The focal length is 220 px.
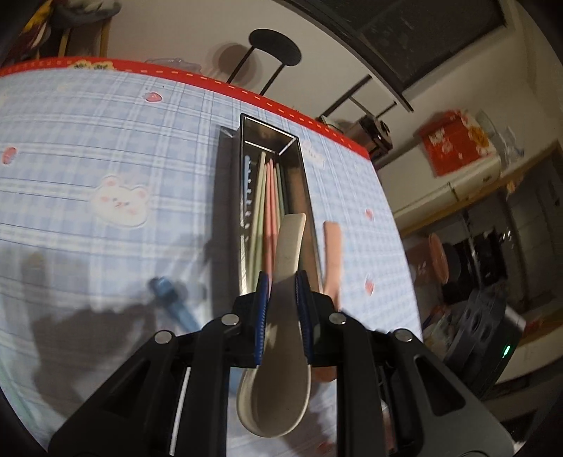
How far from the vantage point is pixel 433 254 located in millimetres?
826

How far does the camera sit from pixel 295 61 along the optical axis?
0.73 metres

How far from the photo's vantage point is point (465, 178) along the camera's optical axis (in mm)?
1143

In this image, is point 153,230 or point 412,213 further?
point 412,213

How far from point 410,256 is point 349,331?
106.1 cm

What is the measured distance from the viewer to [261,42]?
657 millimetres

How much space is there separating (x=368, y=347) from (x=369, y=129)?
127.6 cm

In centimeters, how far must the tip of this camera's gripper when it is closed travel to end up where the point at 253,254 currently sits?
10.4

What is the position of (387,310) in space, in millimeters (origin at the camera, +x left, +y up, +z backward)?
(-197, -158, -349)

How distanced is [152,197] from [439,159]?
5.978 ft

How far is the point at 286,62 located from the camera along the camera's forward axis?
0.73 m

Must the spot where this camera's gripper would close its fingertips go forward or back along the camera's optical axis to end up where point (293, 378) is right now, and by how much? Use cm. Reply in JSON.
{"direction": "back", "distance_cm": 4.1}

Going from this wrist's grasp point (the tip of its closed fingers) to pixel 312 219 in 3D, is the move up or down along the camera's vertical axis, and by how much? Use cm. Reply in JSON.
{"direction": "up", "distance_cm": 4.3}

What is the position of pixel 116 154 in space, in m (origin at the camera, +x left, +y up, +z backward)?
(0.179, 0.078, -0.176)

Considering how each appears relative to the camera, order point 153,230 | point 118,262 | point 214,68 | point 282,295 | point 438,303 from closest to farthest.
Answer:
1. point 282,295
2. point 118,262
3. point 153,230
4. point 214,68
5. point 438,303

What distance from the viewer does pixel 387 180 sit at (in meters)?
1.73

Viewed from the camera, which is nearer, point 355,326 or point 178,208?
point 355,326

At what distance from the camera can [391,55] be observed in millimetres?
967

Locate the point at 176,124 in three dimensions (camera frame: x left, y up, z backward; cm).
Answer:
(13.7, 13.1, -23.7)

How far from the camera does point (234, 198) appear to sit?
0.761 feet

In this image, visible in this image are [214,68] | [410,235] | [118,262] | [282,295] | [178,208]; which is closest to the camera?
[282,295]

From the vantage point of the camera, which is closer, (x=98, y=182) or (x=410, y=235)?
(x=98, y=182)

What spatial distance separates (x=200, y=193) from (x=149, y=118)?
5.09 inches

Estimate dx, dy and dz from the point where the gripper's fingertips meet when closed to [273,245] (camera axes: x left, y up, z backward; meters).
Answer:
(0.009, 0.013, -0.118)

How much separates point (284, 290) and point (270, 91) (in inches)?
50.09

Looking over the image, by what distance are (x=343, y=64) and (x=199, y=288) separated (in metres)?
1.30

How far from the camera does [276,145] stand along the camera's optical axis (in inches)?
12.40
